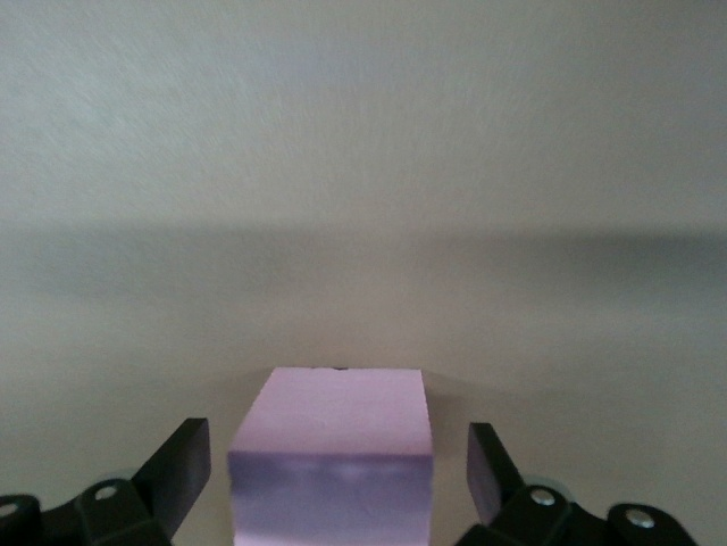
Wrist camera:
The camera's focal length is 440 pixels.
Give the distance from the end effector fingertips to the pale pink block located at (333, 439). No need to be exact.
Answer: I'd put it at 4 centimeters.
